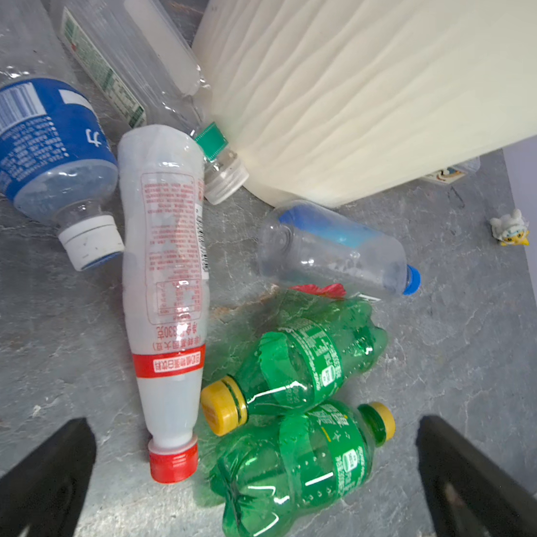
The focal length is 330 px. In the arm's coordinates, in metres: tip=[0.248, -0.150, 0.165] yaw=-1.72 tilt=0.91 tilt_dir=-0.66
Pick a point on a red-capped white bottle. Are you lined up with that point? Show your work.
Red-capped white bottle: at (166, 296)
Where the gripper would land if lowered straight down: (123, 394)
Offset right in the picture ≈ 0.008 m
Offset up in the picture ≈ 0.055 m
Picture right, in the arm's axes = (cos(yaw), sin(yaw)) = (cos(-1.72), sin(-1.72)) = (-0.149, -0.989)
Picture up, in the arm's axes = (-sin(yaw), cos(yaw)) = (0.989, -0.149)
Move = offset right × picture right + offset up × picture up = 0.008 × (-0.149, -0.989) + 0.055 × (0.989, -0.149) = (0.053, -0.016) m
Target = tip + move = (0.248, -0.150) + (0.053, -0.016) = (0.301, -0.166) m
Distance to move = √(0.053² + (-0.016)²) = 0.055 m
Lined up (within 0.02 m)? 0.055 ≥ 0.02, so no
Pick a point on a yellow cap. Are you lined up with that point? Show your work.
Yellow cap: at (221, 397)
Where the gripper would land if lowered straight down: (123, 394)
Offset right in the picture ≈ 0.052 m
Offset up in the picture ≈ -0.001 m
Picture right, in the arm's axes = (cos(yaw), sin(yaw)) = (cos(-1.72), sin(-1.72)) = (-0.149, -0.989)
Picture up, in the arm's axes = (-sin(yaw), cos(yaw)) = (0.989, -0.149)
Move = offset right × picture right + offset up × picture up = 0.052 × (-0.149, -0.989) + (-0.001) × (0.989, -0.149) = (-0.009, -0.051) m
Target = tip + move = (0.248, -0.150) + (-0.009, -0.051) = (0.239, -0.201) m
Distance to move = √((-0.009)² + (-0.051)²) = 0.052 m
Lined up (within 0.02 m)? 0.052 ≥ 0.02, so no
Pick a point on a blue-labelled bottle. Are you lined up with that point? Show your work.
Blue-labelled bottle: at (318, 251)
Where the gripper would land if lowered straight down: (123, 394)
Offset right in the picture ≈ 0.121 m
Offset up in the picture ≈ 0.095 m
Picture right, in the arm's axes = (cos(yaw), sin(yaw)) = (cos(-1.72), sin(-1.72)) = (-0.149, -0.989)
Picture up, in the arm's axes = (-sin(yaw), cos(yaw)) = (0.989, -0.149)
Move = offset right × picture right + offset up × picture up = 0.121 × (-0.149, -0.989) + 0.095 × (0.989, -0.149) = (0.076, -0.134) m
Target = tip + move = (0.248, -0.150) + (0.076, -0.134) = (0.324, -0.284) m
Distance to move = √(0.076² + (-0.134)²) = 0.154 m
Lined up (within 0.02 m)? 0.154 ≥ 0.02, so no
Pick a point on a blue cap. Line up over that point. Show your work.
Blue cap: at (415, 274)
Where the gripper would land if lowered straight down: (123, 394)
Offset right in the picture ≈ 0.271 m
Offset up in the picture ≈ 0.098 m
Picture right, in the arm's axes = (cos(yaw), sin(yaw)) = (cos(-1.72), sin(-1.72)) = (-0.149, -0.989)
Picture up, in the arm's axes = (-sin(yaw), cos(yaw)) = (0.989, -0.149)
Move = offset right × picture right + offset up × picture up = 0.271 × (-0.149, -0.989) + 0.098 × (0.989, -0.149) = (0.057, -0.283) m
Target = tip + move = (0.248, -0.150) + (0.057, -0.283) = (0.305, -0.433) m
Distance to move = √(0.057² + (-0.283)²) = 0.289 m
Lined up before moving (within 0.02 m)? 0.289 ≥ 0.02, so no
